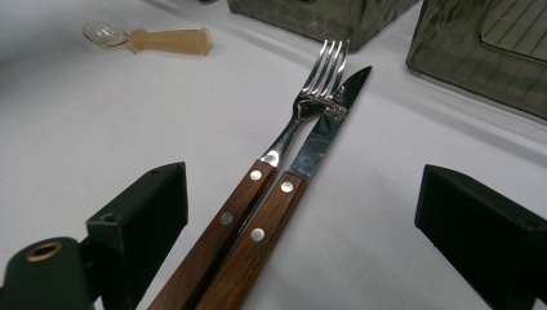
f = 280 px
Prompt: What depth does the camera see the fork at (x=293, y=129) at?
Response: 16.8 cm

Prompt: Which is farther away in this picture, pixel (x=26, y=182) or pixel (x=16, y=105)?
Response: pixel (x=16, y=105)

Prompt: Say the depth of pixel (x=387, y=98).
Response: 18.0 cm

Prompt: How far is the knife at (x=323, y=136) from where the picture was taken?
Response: 16.1 cm

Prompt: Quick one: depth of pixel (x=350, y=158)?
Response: 15.5 cm

